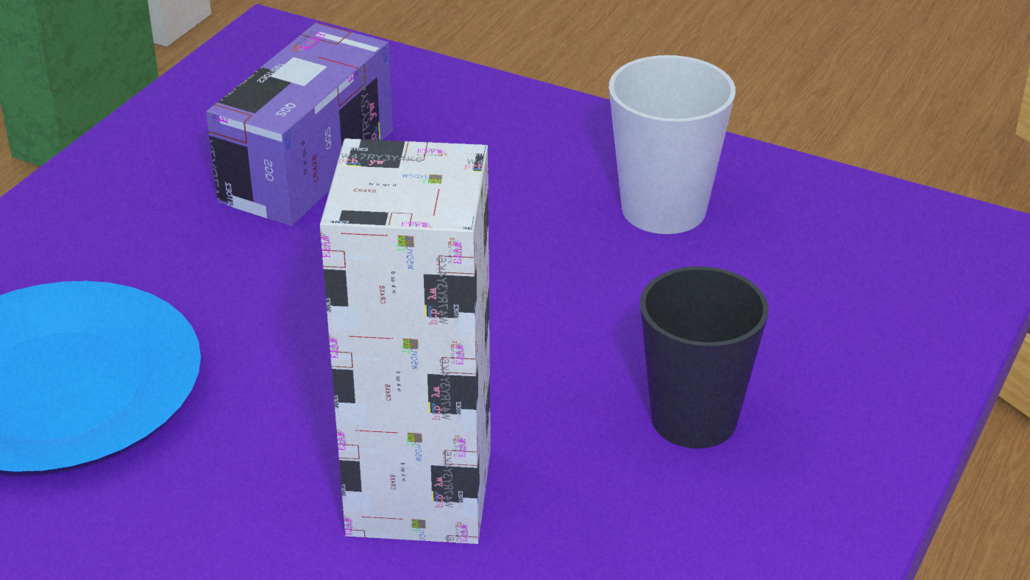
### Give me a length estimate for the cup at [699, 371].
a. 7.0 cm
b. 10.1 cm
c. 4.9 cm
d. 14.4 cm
b

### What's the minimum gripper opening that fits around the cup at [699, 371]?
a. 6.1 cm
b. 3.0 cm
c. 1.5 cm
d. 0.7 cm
a

